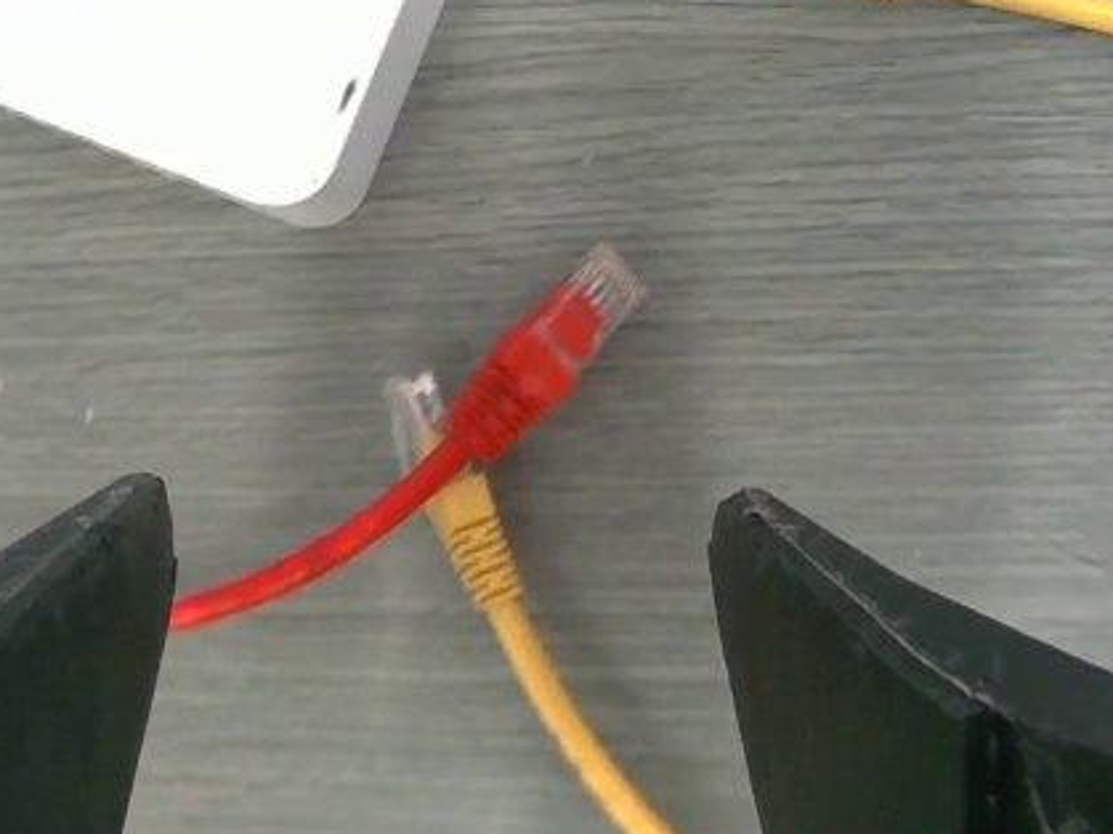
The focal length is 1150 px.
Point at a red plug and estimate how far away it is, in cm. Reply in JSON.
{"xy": [543, 354], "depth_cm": 19.7}
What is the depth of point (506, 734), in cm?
20.9
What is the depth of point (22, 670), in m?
0.10
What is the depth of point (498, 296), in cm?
21.4
